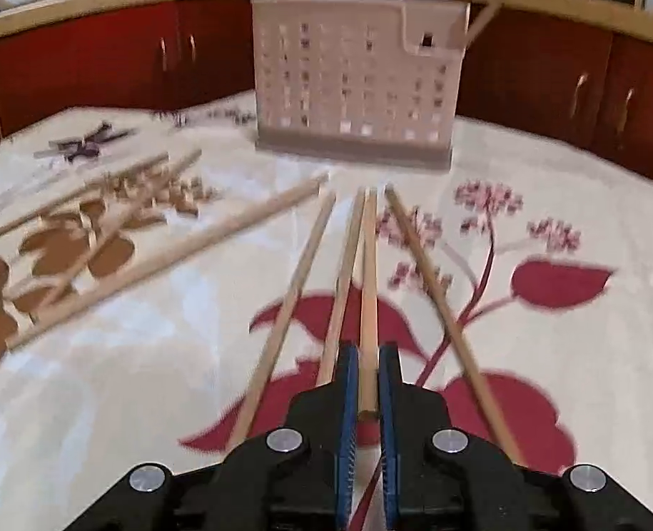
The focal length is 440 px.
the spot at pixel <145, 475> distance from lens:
2.7 in
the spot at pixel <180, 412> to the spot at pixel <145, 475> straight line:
4.5 in
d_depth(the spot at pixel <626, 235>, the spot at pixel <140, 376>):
3.8 in
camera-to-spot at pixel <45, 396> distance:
6.9 in
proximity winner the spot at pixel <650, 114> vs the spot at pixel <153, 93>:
The spot at pixel <650, 114>
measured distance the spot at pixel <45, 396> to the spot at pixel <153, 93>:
31.9 in
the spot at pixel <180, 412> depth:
6.9 in
